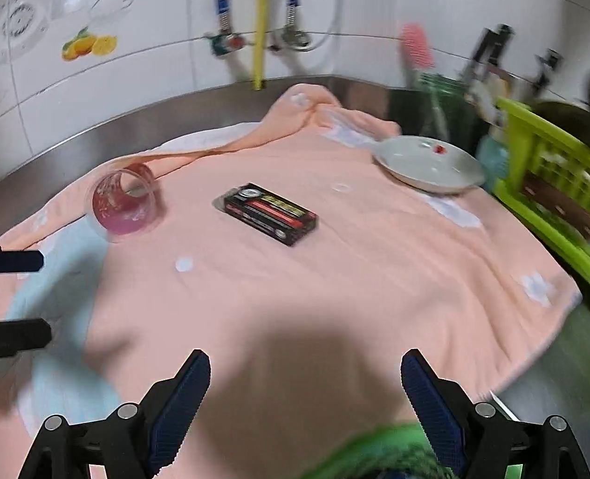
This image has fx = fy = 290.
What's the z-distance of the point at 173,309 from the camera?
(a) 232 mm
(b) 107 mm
(a)
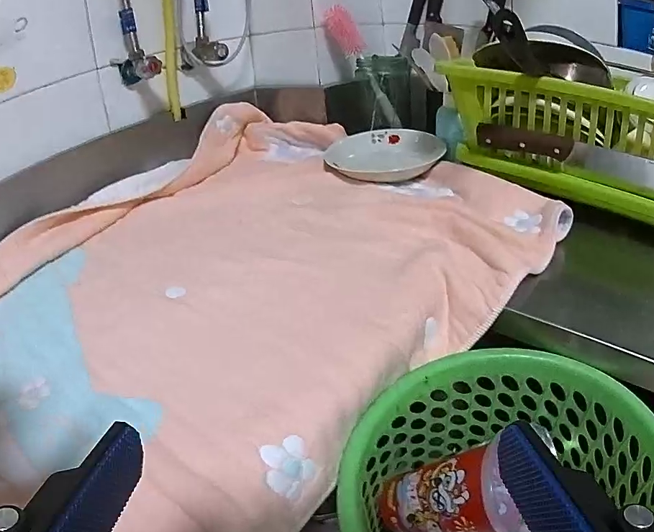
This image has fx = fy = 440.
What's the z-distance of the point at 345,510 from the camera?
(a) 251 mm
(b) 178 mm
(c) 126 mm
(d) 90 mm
(a)
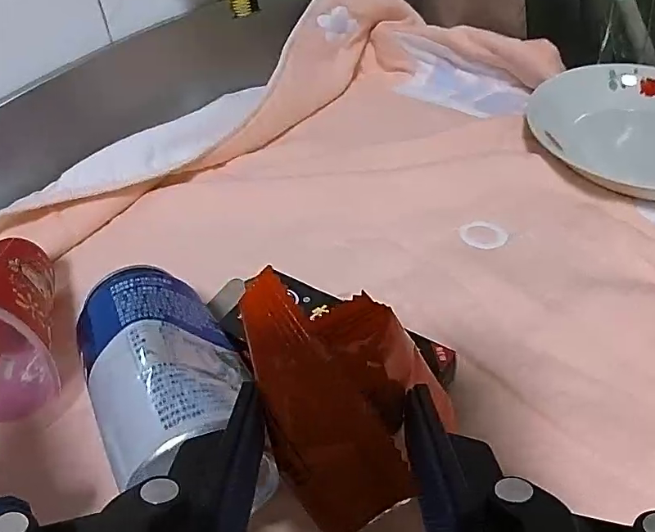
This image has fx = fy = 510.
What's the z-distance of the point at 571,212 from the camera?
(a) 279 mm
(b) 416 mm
(a)
